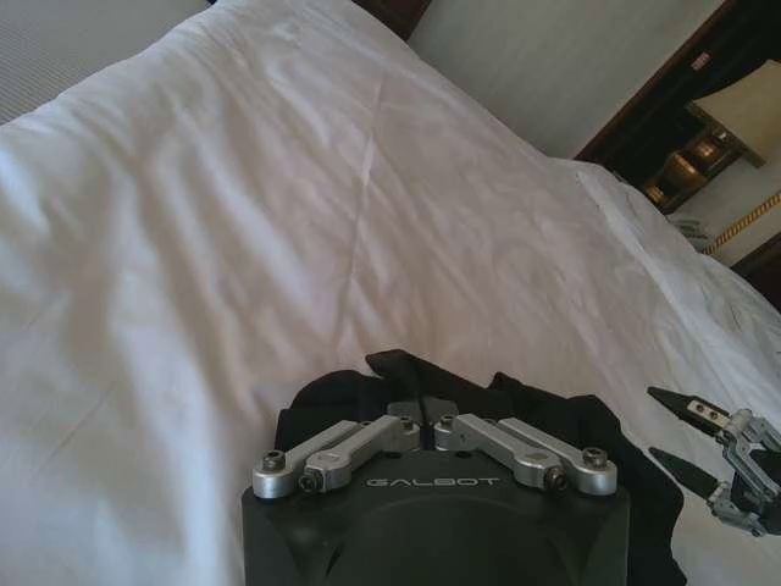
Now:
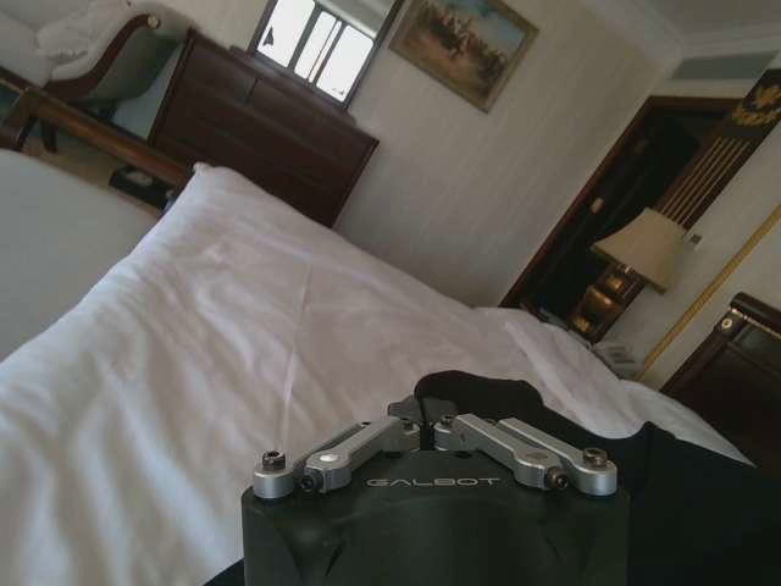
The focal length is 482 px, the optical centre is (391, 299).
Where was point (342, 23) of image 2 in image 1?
out of view
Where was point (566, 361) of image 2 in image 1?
[641, 220]
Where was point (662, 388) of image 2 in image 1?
[733, 266]
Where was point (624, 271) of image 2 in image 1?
[719, 138]
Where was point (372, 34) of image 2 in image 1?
out of view
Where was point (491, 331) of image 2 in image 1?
[564, 178]
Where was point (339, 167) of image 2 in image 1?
out of view
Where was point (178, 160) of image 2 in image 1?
out of view
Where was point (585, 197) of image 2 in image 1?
[689, 50]
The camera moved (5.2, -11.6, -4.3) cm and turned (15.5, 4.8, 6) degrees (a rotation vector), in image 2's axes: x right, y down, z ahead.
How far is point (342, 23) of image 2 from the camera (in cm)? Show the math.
Match in image 1: out of view, so can't triangulate
Estimated depth ≈ 292.4 cm
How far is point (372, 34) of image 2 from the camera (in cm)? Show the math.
Match in image 1: out of view, so can't triangulate
Estimated depth ≈ 296.8 cm
